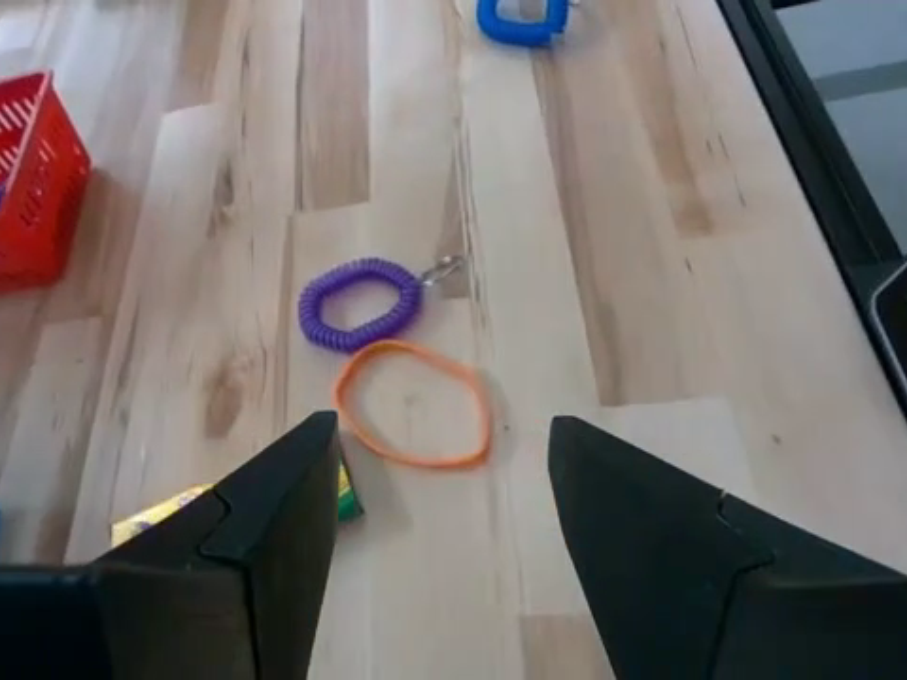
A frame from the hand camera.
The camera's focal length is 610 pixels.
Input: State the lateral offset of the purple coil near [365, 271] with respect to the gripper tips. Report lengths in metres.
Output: 0.021 m to the left
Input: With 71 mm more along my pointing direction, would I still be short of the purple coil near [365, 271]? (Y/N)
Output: Y
